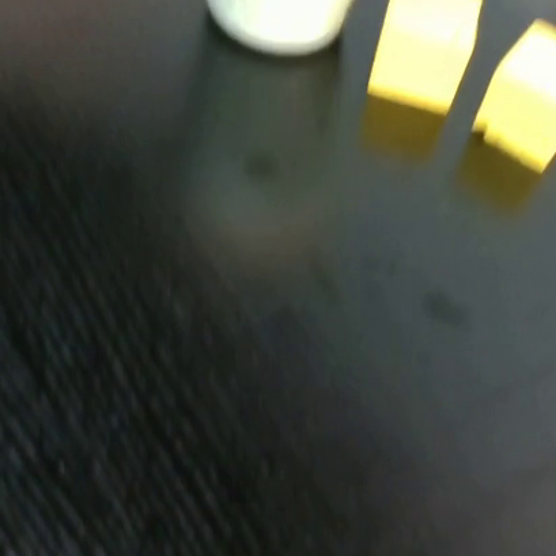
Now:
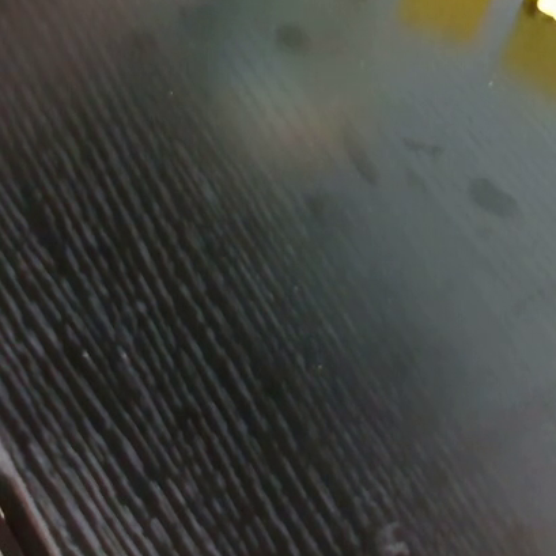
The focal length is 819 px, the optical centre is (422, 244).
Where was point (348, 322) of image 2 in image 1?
[309, 430]
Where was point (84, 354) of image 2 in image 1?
[60, 466]
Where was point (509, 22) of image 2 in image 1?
[458, 151]
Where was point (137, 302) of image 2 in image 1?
[111, 416]
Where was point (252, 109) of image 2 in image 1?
[221, 233]
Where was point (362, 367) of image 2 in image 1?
[321, 473]
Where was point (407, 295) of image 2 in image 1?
[364, 403]
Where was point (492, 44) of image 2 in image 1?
[443, 169]
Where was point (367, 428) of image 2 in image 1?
[326, 532]
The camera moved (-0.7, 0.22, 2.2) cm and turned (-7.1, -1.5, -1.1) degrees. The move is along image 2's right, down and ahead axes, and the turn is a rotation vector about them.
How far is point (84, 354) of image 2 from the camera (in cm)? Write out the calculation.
Match in image 1: (60, 466)
Lens distortion: small
Without the rotation = (60, 466) rotated by (7.1, 1.5, 1.1) degrees = (91, 352)
Parallax in x = 91 - 84 = 7 px, too small to triangulate
Depth by eye ≈ 19.0 cm
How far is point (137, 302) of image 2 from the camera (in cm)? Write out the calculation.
Match in image 1: (111, 416)
Lens distortion: small
Without the rotation = (111, 416) rotated by (7.1, 1.5, 1.1) degrees = (138, 305)
Parallax in y = 305 - 302 = 3 px, too small to triangulate
Depth by eye ≈ 20.0 cm
